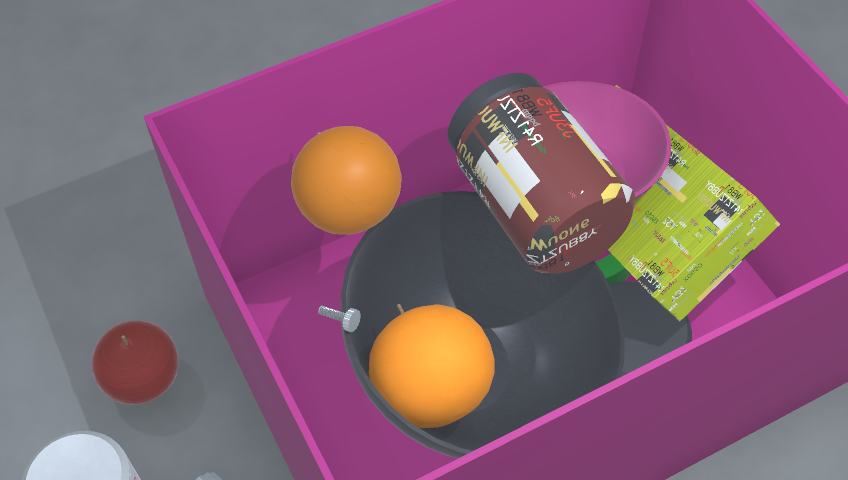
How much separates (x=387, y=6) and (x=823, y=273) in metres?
0.481

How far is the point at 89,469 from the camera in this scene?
686 millimetres

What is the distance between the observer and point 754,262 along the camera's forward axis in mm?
893

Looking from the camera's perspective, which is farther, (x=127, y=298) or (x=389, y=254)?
(x=127, y=298)

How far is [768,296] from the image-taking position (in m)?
0.884

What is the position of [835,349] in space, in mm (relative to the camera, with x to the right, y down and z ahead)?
(277, 74, 759)

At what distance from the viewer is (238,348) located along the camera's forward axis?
78.5 cm

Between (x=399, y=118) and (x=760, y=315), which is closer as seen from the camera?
(x=760, y=315)

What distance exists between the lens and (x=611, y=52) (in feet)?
2.968

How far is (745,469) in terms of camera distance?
80.9 cm

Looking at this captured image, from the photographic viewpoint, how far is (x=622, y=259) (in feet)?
2.575

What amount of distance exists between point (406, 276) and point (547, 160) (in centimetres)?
16.3

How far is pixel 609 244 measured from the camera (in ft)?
2.376

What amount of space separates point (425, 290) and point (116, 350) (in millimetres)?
225

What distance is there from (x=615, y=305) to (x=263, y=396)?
0.246 metres

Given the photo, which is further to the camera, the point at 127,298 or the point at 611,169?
the point at 127,298

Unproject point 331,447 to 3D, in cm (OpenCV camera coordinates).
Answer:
(-6.7, 15.1, 81.9)

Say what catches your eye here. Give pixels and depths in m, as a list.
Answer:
- bowl [494,285]: 0.821 m
- jar [539,173]: 0.684 m
